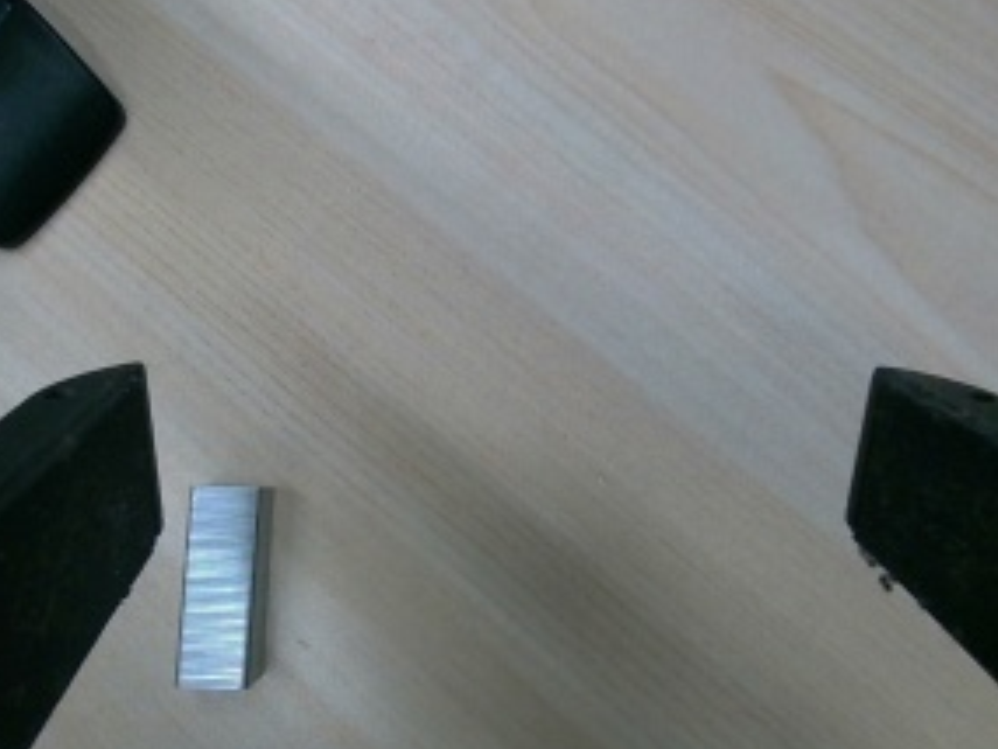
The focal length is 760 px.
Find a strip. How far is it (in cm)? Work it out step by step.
Location: (225, 589)
Endpoints: (219, 691), (228, 485)
Apparent size = √((228 - 219)² + (691 - 485)²) = 206 px
Real size ≈ 3.4 cm
Depth = focal length × real size / apparent size = 760 × 3.4 / 206 = 12.5 cm
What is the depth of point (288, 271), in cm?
15.3
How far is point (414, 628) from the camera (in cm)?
13.8
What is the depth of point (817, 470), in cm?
14.1
